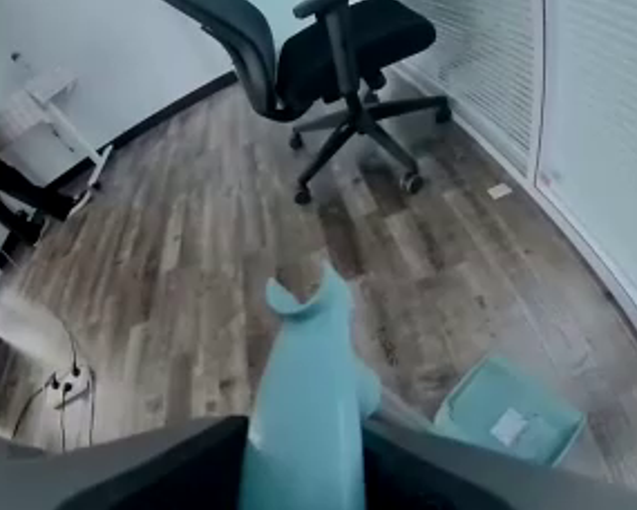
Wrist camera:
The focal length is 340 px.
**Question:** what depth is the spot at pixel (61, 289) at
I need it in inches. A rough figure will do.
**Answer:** 61 inches

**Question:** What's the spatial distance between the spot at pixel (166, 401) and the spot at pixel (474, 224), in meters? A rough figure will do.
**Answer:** 1.07 meters

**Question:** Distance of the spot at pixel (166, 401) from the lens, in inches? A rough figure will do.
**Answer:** 37 inches

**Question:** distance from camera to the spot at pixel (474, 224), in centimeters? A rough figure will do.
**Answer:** 93 centimeters

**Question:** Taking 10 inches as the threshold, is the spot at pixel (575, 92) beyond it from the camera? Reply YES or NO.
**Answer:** YES

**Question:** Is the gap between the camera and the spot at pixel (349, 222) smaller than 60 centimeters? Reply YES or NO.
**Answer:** NO

